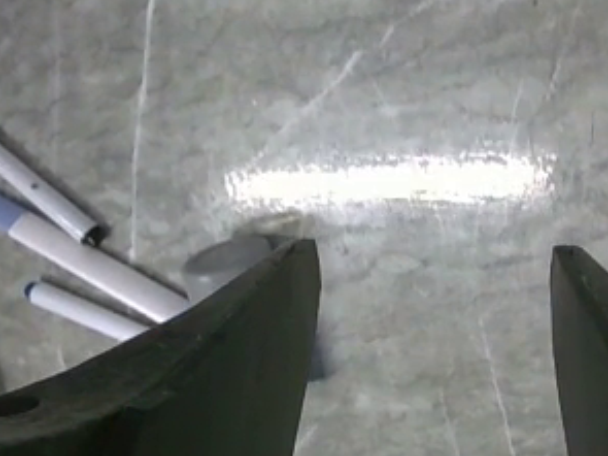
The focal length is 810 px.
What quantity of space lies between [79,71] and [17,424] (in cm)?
27.4

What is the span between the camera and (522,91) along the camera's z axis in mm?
246

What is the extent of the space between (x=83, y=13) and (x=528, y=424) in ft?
0.74

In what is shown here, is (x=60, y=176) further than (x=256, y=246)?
Yes

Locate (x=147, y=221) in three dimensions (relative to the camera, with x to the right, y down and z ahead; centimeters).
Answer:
(-6.1, -0.3, 34.3)

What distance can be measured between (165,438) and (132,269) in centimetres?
28.0

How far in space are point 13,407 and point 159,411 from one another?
1.4 cm

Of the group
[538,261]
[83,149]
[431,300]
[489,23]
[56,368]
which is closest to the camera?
[489,23]

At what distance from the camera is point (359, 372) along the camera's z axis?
31.9 cm

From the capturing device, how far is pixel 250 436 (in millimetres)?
111

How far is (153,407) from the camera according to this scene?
0.266ft

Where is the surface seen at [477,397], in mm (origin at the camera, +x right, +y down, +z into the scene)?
(63, 62, 296)

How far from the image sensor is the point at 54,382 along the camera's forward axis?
3.66 inches

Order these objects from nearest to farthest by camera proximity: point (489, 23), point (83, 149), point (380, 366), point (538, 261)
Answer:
1. point (489, 23)
2. point (538, 261)
3. point (380, 366)
4. point (83, 149)

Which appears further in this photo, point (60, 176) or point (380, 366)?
point (60, 176)

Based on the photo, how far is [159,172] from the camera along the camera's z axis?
0.33 metres

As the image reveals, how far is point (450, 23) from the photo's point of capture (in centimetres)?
25.0

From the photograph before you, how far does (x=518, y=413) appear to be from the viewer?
0.29m

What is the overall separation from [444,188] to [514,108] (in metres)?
0.04

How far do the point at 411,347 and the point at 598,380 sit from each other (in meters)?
0.21

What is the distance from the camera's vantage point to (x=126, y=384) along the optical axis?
8.9cm

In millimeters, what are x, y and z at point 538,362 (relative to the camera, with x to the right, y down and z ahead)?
(82, 47, 279)

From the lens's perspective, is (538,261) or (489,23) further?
(538,261)
